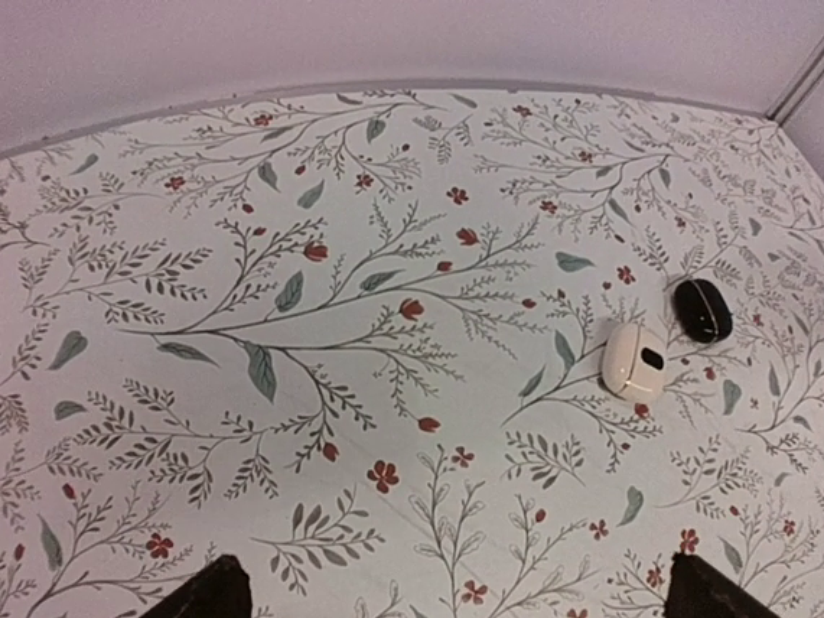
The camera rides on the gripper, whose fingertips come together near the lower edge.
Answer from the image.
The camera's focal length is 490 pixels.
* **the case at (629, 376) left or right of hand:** right
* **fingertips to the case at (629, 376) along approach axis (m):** 0.195
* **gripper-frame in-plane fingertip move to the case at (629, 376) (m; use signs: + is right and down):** (0.107, 0.060)
